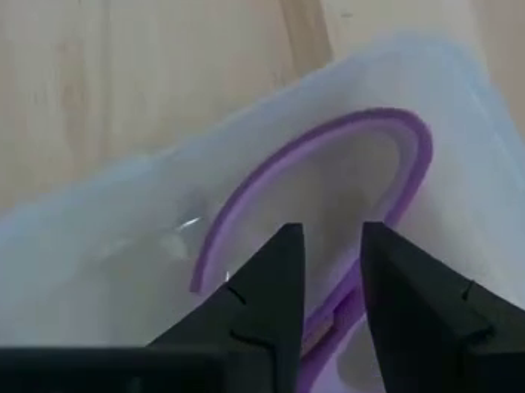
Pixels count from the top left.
the scissors at <322, 184> left-right offset from the gripper axis (mm; positive means right) ... -3
forward fingertip travel left to the scissors at <322, 184> (mm) ... 30
